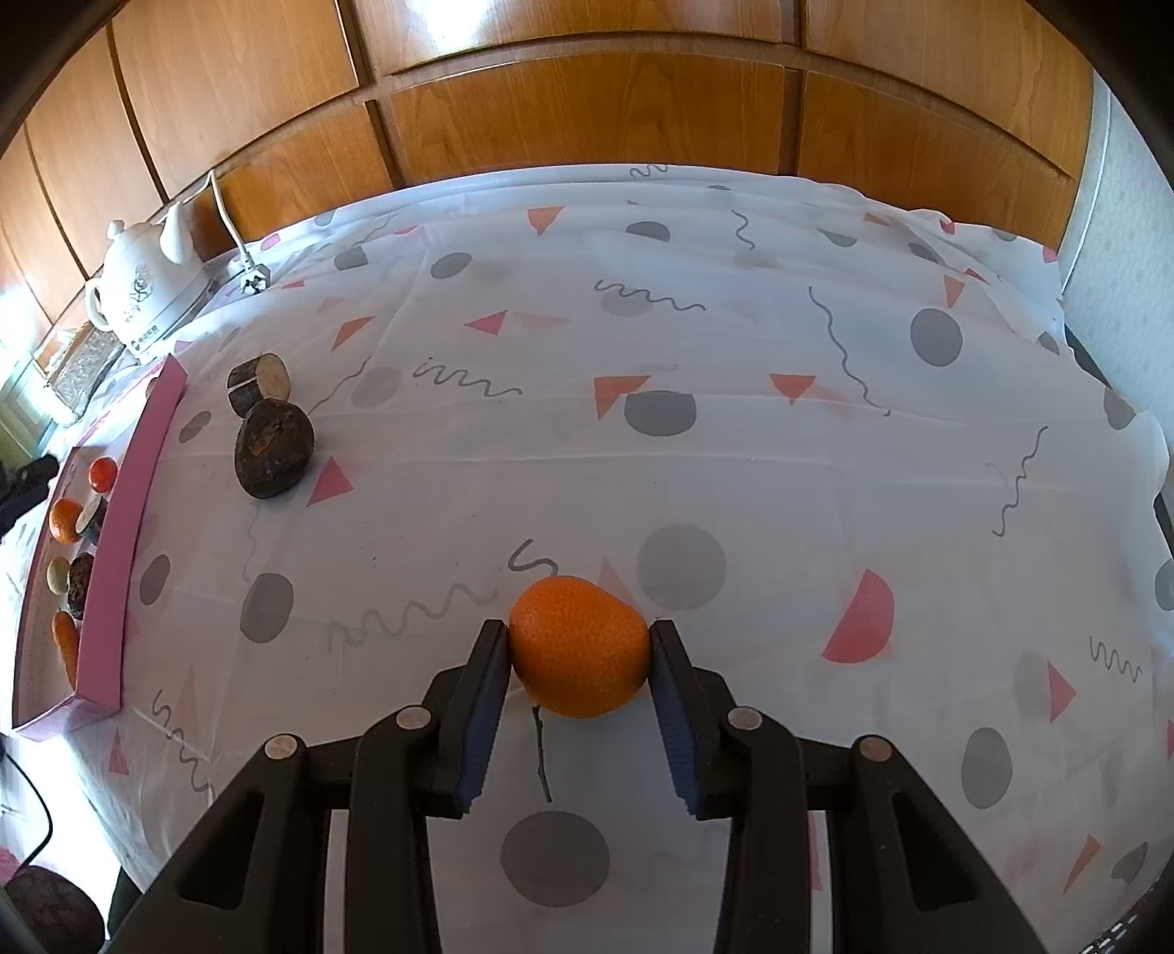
Q: Which side of the orange fruit at x=580, y=647 is the dark brown fruit at x=275, y=439 not on, left or right?
A: right
Q: If someone at the camera is told to take the leftmost of the two, which do they pick, the orange fruit at x=580, y=647 or the dark brown fruit at x=275, y=439?
A: the dark brown fruit
Q: Ranked by vertical place in the image, with rank 1 nearest the top edge, which of the dark brown fruit at x=275, y=439 or the orange fruit at x=580, y=647 has the higher-numbered rank?
A: the orange fruit
